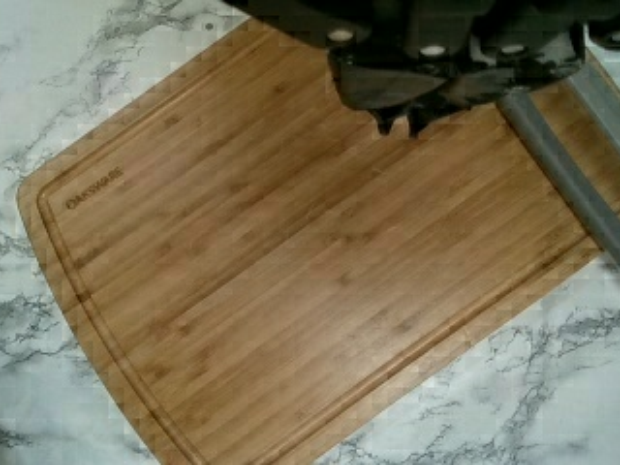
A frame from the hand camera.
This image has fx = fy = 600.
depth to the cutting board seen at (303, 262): 435 millimetres
